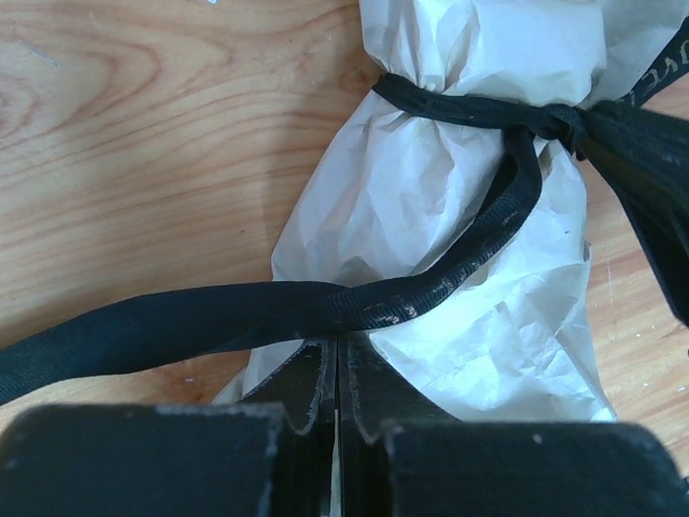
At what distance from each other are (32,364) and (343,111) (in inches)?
4.55

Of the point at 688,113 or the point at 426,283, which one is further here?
the point at 688,113

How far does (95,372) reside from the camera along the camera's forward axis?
5.51 inches

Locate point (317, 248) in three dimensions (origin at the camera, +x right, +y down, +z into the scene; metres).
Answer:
(-0.008, -0.003, 0.128)

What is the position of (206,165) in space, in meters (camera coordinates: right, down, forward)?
(-0.039, -0.026, 0.131)

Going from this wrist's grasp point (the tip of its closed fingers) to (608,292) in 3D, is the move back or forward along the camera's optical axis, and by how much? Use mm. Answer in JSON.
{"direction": "forward", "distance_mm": 82}

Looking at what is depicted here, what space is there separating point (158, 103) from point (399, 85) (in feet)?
0.202

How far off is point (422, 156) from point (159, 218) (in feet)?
0.248

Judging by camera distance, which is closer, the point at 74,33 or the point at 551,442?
the point at 551,442

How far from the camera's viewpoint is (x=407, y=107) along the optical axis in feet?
0.377

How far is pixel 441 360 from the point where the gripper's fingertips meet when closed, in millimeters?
40

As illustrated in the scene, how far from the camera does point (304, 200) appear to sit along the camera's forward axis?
0.131 meters

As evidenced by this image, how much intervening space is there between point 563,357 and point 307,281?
0.353ft

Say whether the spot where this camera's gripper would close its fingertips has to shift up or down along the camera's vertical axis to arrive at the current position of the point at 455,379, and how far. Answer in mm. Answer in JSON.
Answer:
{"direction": "down", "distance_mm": 24}

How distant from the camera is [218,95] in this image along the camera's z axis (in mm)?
124

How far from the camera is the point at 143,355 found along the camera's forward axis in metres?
0.140

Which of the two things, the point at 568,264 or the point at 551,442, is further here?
the point at 568,264

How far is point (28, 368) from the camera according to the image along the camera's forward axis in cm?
13.0

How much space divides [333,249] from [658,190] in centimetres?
8.8

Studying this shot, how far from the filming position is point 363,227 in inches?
4.70

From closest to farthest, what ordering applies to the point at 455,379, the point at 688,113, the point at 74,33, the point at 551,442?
the point at 551,442 < the point at 74,33 < the point at 455,379 < the point at 688,113

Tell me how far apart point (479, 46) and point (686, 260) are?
96mm

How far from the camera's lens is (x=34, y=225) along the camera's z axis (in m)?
0.122

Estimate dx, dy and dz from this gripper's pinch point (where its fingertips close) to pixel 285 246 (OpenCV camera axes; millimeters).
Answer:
(-15, -22, -10)

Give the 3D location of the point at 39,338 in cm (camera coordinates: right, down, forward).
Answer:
(-8.6, 2.3, 13.0)

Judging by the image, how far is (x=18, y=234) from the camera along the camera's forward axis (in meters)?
0.121

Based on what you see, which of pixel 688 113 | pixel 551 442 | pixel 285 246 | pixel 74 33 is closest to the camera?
pixel 551 442
